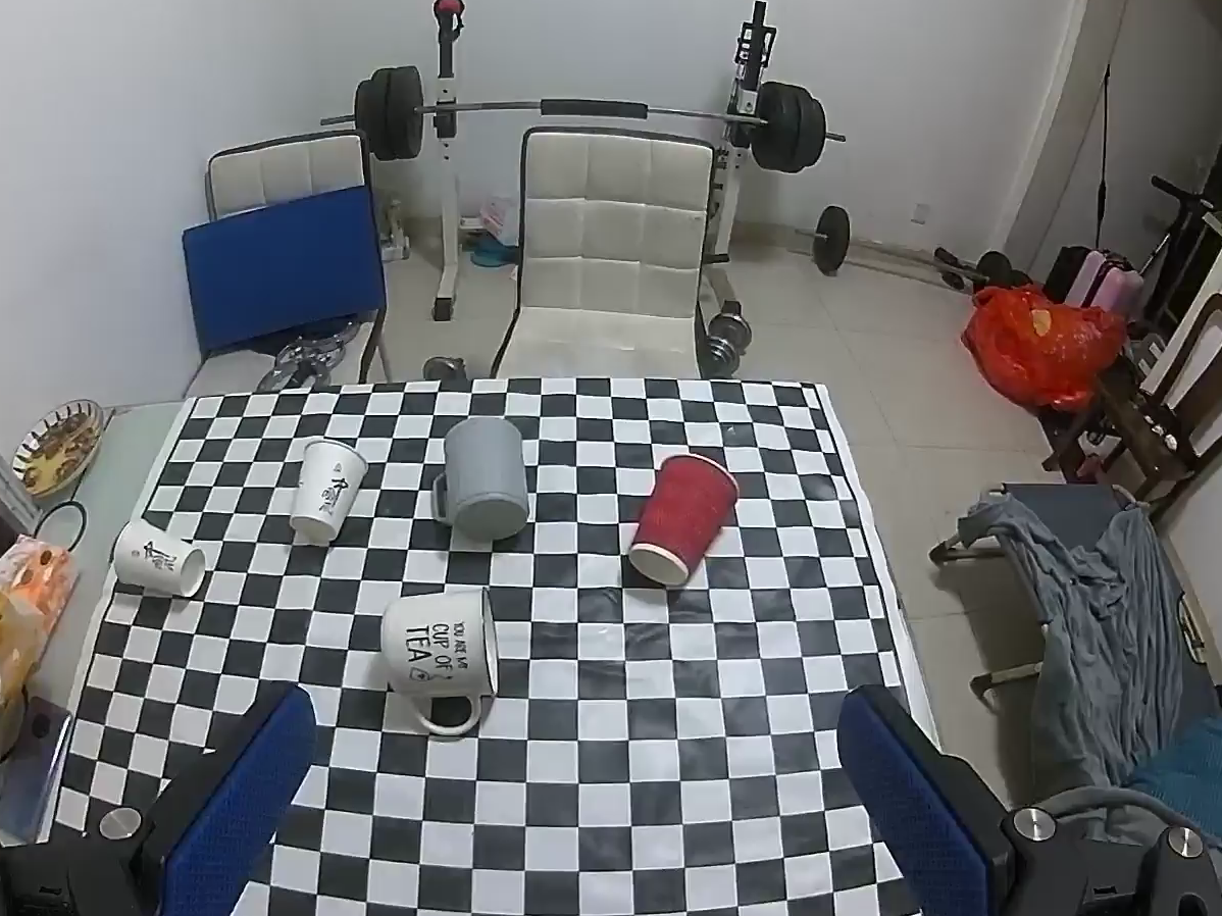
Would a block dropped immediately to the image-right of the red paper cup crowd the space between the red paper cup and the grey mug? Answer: no
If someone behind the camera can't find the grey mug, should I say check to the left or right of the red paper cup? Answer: left
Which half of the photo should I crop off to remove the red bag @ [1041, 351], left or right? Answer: right
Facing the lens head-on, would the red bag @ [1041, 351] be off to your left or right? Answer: left
